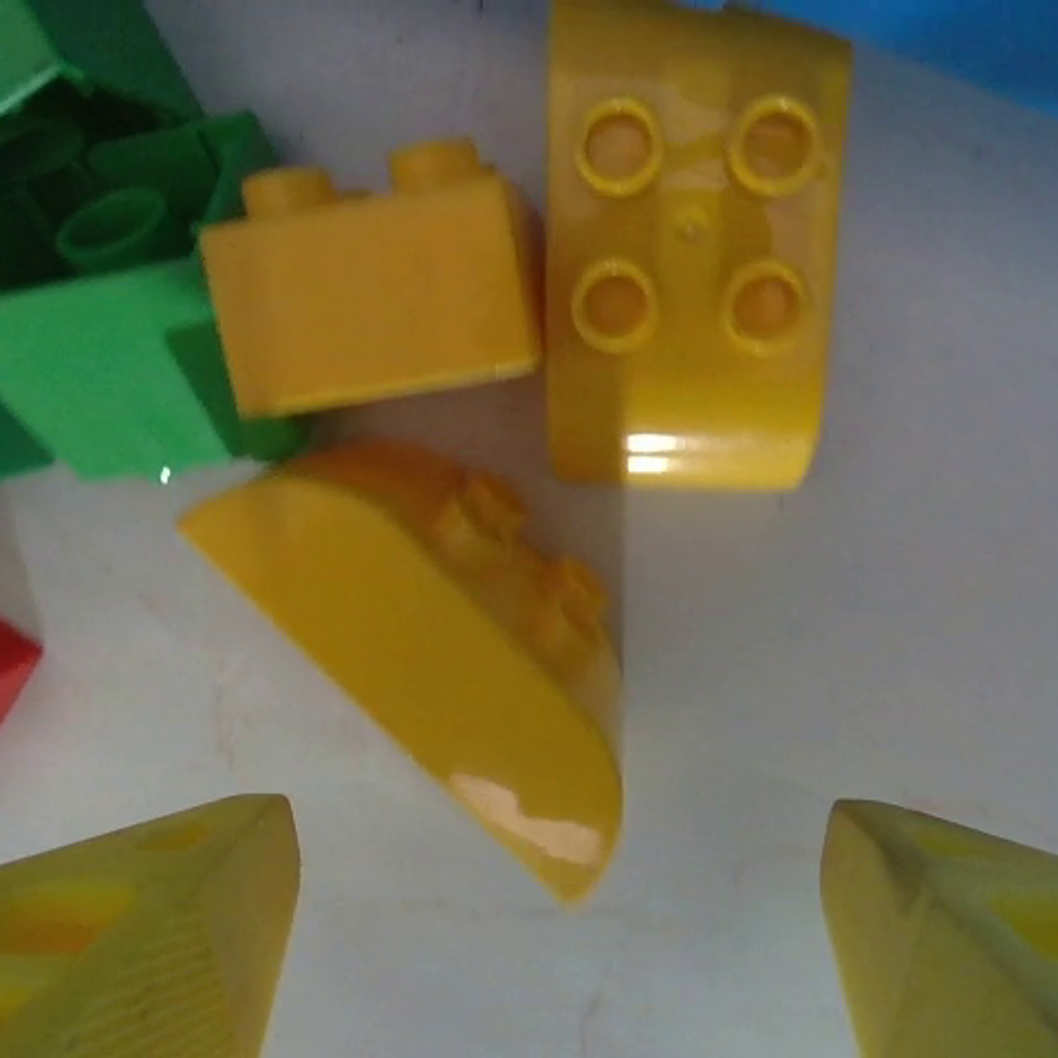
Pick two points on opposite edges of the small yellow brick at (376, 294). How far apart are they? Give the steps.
Physical size ~ 2.0 cm
Endpoints: (358, 194), (395, 396)
Apparent size = sqrt((395 - 358)**2 + (396 - 194)**2) = 205 px
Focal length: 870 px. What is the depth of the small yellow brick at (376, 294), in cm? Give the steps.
Depth = focal length * physical size / apparent size = 870 * 2.0 / 205 = 8.5 cm
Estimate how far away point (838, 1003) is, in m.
0.14
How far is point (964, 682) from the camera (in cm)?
12.3
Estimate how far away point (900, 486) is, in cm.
11.7
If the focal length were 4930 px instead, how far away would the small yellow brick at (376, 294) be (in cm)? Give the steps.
Depth = focal length * physical size / apparent size = 4930 * 2.0 / 205 = 48.1 cm
